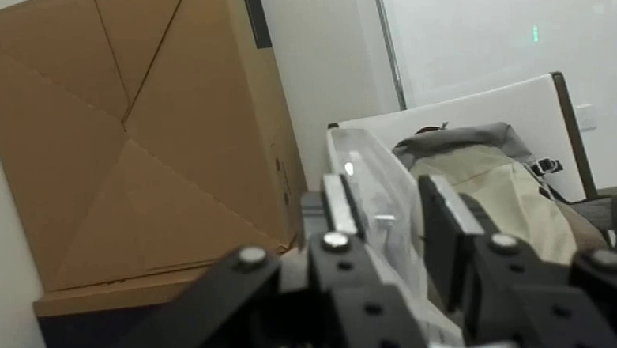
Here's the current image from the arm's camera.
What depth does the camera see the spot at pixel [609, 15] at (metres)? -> Depth: 2.090 m.
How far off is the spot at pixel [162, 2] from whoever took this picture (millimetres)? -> Depth: 1146 mm.
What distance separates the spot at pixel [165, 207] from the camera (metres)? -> 1.218 m.
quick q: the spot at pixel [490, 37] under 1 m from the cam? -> No
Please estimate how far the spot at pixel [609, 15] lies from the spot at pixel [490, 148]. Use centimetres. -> Close to 134.6 cm.
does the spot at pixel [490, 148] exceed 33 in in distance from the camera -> Yes
